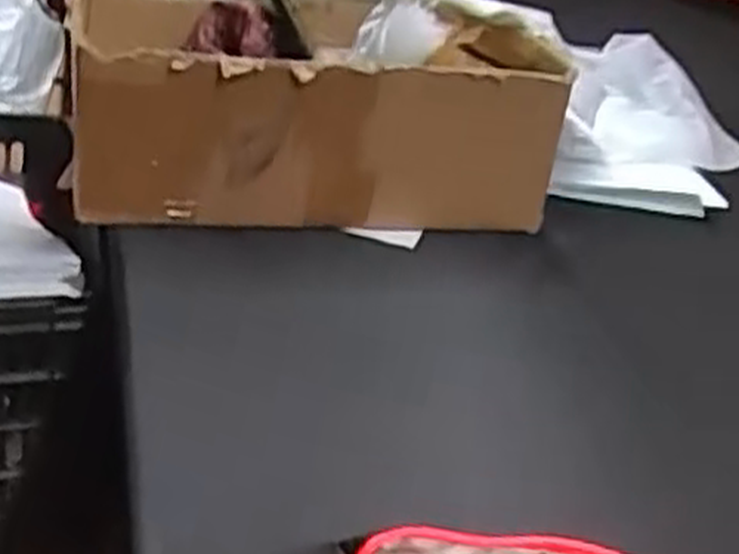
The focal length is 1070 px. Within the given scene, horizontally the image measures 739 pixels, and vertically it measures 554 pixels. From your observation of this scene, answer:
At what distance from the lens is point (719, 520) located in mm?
721

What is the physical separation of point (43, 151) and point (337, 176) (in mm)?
450

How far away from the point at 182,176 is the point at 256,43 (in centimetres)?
15.0

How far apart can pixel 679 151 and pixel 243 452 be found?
642 mm

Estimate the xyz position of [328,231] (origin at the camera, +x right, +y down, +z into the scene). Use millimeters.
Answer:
(-34, -39, 896)

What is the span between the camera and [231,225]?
86.7 centimetres

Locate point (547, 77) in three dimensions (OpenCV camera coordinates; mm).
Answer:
(143, -161, 872)

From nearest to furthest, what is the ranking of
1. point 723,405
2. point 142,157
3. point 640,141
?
point 723,405
point 142,157
point 640,141

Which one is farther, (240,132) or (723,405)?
(240,132)

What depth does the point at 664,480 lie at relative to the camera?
727 mm

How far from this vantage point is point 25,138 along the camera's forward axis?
1177 mm

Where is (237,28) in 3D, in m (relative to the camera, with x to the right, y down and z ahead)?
(-0.114, -0.214, 0.910)

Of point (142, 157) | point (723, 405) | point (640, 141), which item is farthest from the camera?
point (640, 141)

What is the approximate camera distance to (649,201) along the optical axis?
3.459 ft

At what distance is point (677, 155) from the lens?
119.2 cm

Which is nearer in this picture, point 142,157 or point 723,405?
point 723,405

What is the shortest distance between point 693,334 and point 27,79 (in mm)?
956

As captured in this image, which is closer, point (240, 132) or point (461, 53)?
point (240, 132)

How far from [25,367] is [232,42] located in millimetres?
328

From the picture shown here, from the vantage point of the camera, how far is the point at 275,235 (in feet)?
2.905

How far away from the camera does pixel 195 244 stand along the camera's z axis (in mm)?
857

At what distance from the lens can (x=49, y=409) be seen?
0.858m

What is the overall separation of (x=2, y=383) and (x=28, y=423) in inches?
1.89
